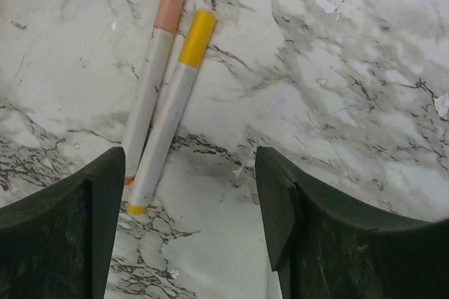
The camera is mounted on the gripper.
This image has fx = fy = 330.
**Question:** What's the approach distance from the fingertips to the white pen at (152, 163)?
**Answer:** 0.8 in ahead.

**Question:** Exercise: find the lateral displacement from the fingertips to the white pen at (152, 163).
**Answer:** Best guess: 1.0 in left.

